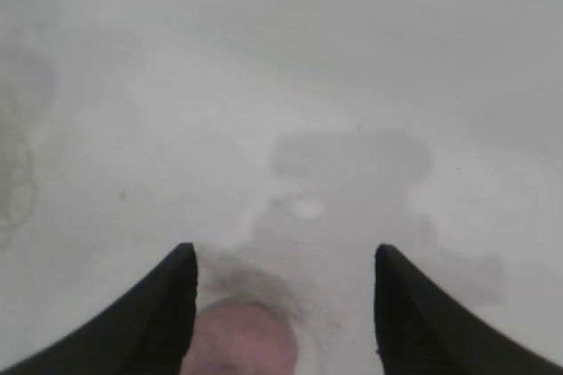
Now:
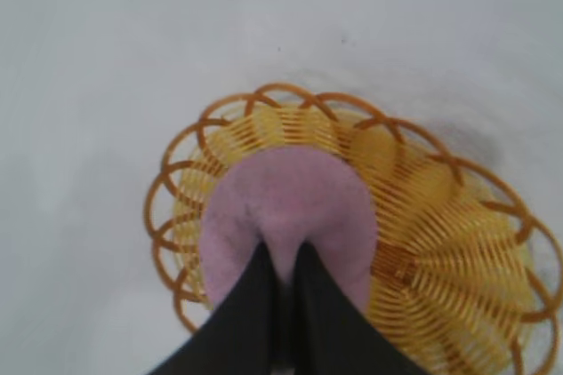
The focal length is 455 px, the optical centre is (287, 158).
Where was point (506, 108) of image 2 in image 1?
[102, 129]
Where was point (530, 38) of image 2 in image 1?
[105, 73]
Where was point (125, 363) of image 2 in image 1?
out of view
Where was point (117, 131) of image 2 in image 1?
out of view
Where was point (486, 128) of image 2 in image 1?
[93, 148]
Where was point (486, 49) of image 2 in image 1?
[77, 90]
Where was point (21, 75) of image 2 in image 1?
out of view
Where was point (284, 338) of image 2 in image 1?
on the gripper
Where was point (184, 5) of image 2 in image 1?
out of view
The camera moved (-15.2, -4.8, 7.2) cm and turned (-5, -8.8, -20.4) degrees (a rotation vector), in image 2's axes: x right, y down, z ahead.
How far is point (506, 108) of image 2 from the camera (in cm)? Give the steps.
In image 1: (102, 129)
Lens distortion: small
Corrected for the turn = (102, 129) rotated by (5, 8.8, 20.4) degrees = (203, 43)
Shift in x = 203 - 506 = -303 px
Pixels from centre = 203 - 287 = -84 px
Depth = (focal length * move right - pixels from centre * move ahead) / shift = (455 * (-15.2) - (-84) * 7.2) / (-303) = (-6916 - (-604.8)) / (-303) = -6311.2 / (-303) = 20.8 cm
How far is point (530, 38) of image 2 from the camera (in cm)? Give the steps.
In image 1: (105, 73)
Lens distortion: small
Corrected for the turn = (105, 73) rotated by (5, 8.8, 20.4) degrees = (224, -9)
Shift in x = 224 - 530 = -306 px
Pixels from centre = 224 - 287 = -63 px
Depth = (focal length * move right - pixels from centre * move ahead) / shift = (455 * (-15.2) - (-63) * 7.2) / (-306) = (-6916 - (-453.6)) / (-306) = -6462.4 / (-306) = 21.1 cm
